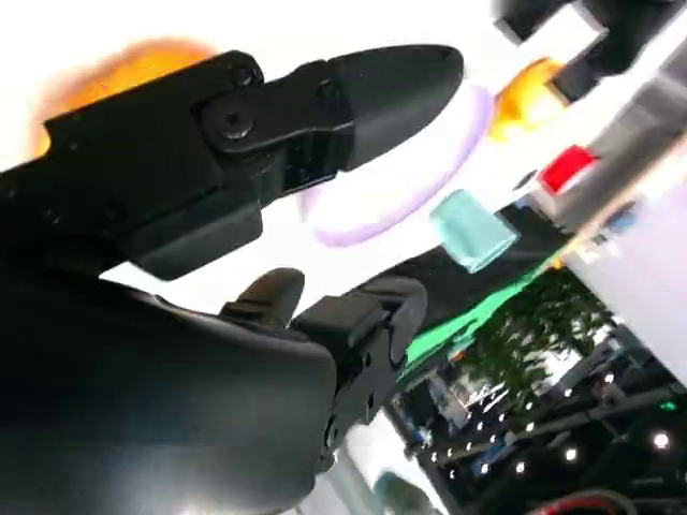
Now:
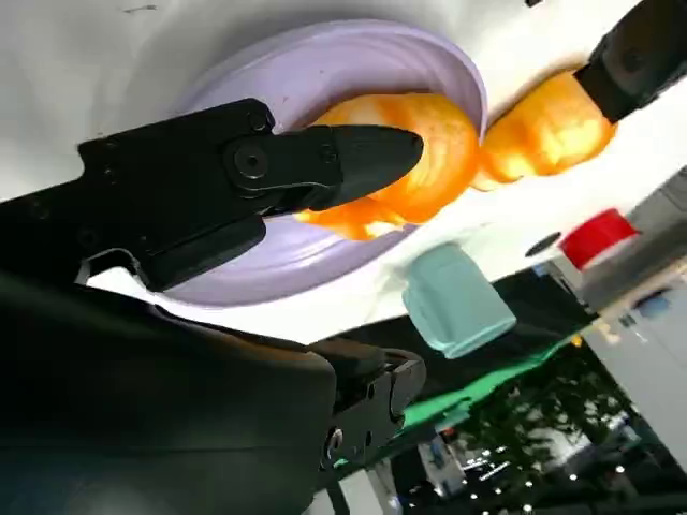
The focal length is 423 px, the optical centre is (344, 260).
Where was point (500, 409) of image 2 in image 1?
[496, 340]
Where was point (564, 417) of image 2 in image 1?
[553, 338]
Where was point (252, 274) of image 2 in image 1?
[351, 225]
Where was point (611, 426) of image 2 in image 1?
[596, 339]
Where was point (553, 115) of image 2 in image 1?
[532, 95]
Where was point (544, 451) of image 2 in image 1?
[540, 371]
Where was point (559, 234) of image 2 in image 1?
[536, 170]
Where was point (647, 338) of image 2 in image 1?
[618, 252]
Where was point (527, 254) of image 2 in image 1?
[514, 189]
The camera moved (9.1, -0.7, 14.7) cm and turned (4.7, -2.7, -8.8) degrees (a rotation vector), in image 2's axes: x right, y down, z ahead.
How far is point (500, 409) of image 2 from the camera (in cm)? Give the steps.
Match in image 1: (496, 340)
Lens distortion: small
Without the rotation = (496, 340) rotated by (-4.7, 2.7, 8.8) degrees = (505, 403)
Shift in y = 403 - 409 = -6 px, too small to triangulate
Depth ≈ 391.2 cm
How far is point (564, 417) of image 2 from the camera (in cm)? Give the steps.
Match in image 1: (553, 338)
Lens distortion: small
Without the rotation = (553, 338) rotated by (-4.7, 2.7, 8.8) degrees = (565, 411)
Shift in y = 411 - 417 = -6 px, too small to triangulate
Depth ≈ 370.8 cm
